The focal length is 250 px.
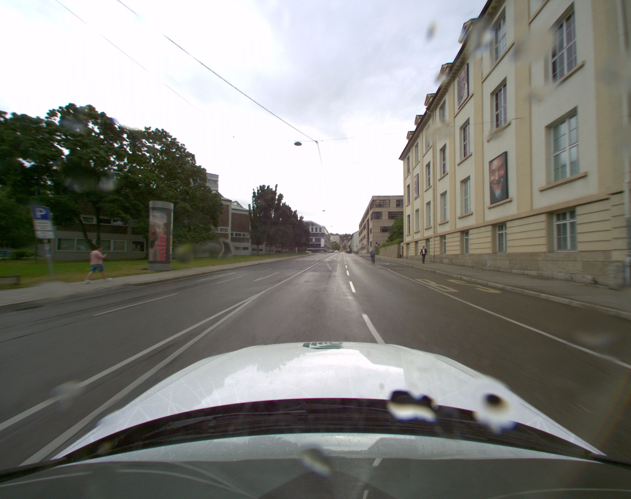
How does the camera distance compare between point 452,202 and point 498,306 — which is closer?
point 498,306

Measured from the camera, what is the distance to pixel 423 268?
1994 cm

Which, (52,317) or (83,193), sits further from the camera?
(83,193)

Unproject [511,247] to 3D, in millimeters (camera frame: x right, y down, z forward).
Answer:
(11844, -106, 14680)

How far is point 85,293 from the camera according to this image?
9.14 m

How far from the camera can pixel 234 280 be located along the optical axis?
1286 cm

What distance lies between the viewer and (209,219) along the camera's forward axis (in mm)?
38565

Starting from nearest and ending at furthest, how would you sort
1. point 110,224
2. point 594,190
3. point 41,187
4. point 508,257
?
point 594,190 < point 508,257 < point 41,187 < point 110,224

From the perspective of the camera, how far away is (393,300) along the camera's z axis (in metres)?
7.47

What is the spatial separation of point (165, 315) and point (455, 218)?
923 inches

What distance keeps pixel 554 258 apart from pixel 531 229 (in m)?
2.20

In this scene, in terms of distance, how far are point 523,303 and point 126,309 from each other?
11.3 metres

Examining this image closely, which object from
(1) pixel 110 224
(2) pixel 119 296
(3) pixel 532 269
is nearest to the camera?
(2) pixel 119 296

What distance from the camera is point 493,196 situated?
16444mm

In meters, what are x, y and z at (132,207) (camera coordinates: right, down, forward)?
(-18.87, -4.27, 25.64)

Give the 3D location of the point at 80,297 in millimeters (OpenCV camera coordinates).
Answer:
(-8177, 1662, 8716)

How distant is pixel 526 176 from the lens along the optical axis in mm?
13518

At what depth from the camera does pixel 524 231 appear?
13.5 meters

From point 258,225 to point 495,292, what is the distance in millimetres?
42669

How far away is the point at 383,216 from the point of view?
244ft

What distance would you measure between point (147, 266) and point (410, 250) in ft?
107

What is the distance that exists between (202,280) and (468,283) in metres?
13.3

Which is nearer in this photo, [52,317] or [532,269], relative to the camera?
[52,317]
